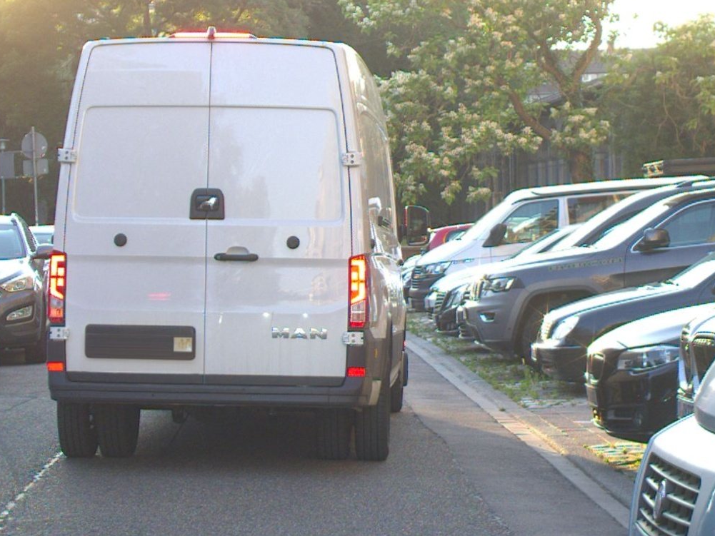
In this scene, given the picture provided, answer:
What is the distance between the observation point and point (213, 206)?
1421 centimetres

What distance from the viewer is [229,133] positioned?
14.2 m

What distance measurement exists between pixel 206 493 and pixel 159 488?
378 mm

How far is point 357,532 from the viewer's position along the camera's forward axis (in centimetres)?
1188

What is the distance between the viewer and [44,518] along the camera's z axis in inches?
488

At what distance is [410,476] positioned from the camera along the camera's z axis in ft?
48.0

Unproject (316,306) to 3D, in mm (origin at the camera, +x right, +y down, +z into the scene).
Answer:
(-239, 222, 14103)

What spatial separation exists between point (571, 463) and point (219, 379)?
111 inches

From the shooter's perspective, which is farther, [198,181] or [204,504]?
[198,181]

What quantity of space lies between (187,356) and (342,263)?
1.04m

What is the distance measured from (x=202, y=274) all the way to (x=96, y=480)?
134cm

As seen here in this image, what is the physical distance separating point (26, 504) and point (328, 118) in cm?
289

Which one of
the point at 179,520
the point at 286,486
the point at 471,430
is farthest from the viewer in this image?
the point at 471,430

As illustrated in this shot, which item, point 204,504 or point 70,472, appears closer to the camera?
point 204,504

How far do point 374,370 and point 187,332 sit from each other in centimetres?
111

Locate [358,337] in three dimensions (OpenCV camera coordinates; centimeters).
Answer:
(1, 40, 1416)

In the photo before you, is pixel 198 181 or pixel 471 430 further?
pixel 471 430

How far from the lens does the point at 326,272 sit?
14.2 meters

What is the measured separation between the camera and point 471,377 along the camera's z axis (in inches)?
974

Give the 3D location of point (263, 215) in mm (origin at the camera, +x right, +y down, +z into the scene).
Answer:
(-543, -304, 14181)

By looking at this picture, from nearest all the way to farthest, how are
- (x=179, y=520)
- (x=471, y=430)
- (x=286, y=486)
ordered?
(x=179, y=520), (x=286, y=486), (x=471, y=430)

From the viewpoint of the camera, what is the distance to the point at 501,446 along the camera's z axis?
55.0 ft

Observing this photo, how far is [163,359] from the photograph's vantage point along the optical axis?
14.2 m
